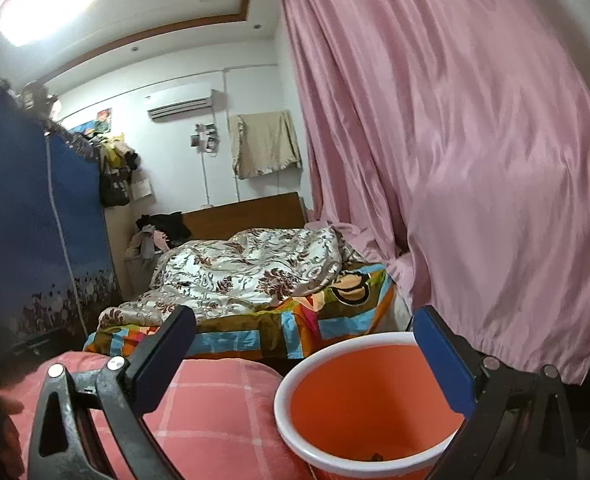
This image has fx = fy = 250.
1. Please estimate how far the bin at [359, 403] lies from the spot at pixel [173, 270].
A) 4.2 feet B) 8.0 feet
A
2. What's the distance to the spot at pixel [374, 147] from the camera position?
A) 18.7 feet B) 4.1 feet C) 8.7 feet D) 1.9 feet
B
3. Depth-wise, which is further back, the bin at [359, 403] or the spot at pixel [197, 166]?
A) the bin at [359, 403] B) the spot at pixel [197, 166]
B
